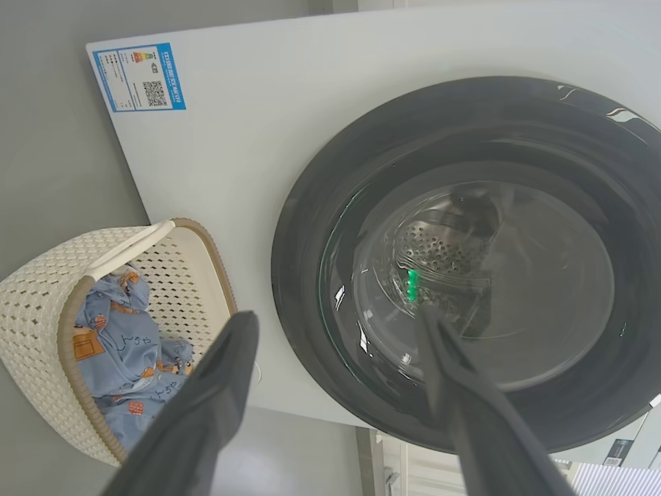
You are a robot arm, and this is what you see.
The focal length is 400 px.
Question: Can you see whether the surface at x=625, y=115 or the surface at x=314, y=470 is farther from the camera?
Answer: the surface at x=314, y=470

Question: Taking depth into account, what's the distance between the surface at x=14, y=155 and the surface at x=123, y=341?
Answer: around 221 mm

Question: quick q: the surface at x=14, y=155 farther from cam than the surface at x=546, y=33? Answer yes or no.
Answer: yes

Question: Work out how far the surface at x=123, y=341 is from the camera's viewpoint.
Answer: around 430 mm

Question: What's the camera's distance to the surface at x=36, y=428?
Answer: around 438 mm

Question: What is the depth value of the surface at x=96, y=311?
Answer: around 440 mm

